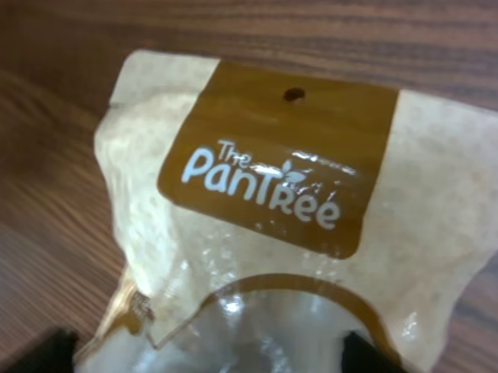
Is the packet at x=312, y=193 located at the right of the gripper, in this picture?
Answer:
Yes.
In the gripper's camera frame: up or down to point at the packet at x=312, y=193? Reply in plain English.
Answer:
Up, toward the packet at x=312, y=193.
